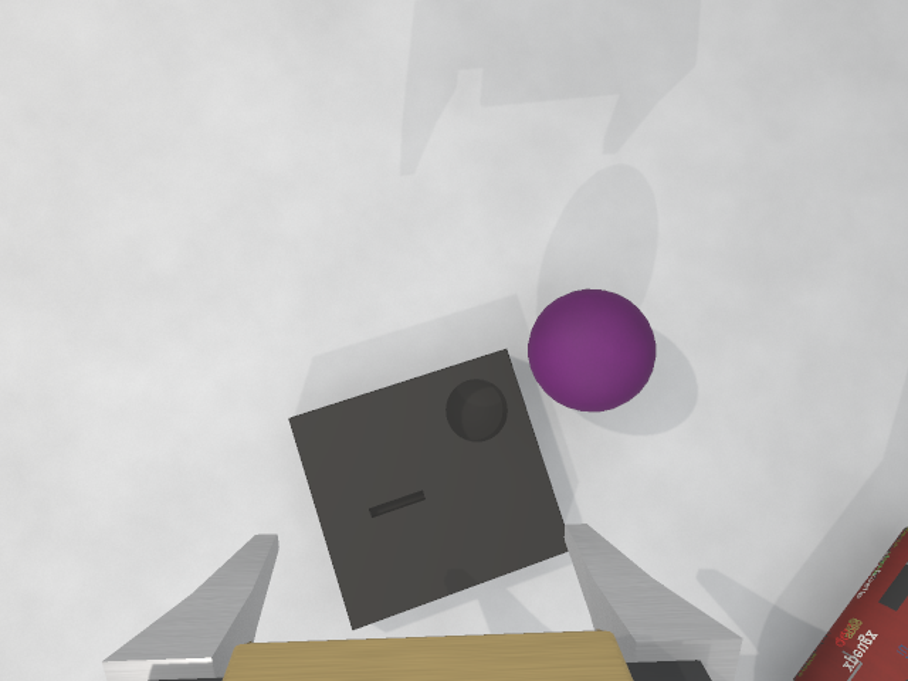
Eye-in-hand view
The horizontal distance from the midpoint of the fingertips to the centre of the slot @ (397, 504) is 0.9 cm.
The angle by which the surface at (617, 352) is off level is 7°.
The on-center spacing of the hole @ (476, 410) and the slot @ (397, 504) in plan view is 5.6 cm.
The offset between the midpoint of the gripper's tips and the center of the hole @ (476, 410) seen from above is 4.8 cm.
